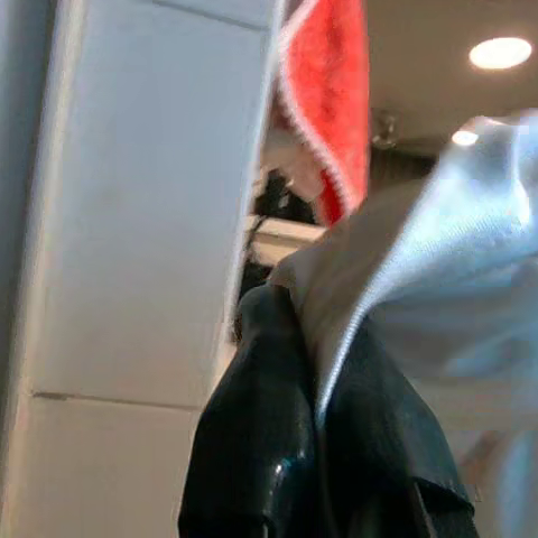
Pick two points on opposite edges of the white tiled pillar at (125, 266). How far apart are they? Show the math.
Actual size ≈ 14.0 cm
Endpoints: (28, 253), (233, 282)
Apparent size = √((233 − 28)² + (282 − 253)²) = 207 px
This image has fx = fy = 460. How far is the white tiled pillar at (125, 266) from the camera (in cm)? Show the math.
Distance = focal length × actual size / apparent size = 460 × 14.0 / 207 = 31.1 cm
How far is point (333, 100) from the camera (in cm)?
41.2
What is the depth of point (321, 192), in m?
0.46
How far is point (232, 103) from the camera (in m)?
0.33
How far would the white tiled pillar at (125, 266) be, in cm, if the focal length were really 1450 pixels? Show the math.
Distance = focal length × actual size / apparent size = 1450 × 14.0 / 207 = 98.1 cm
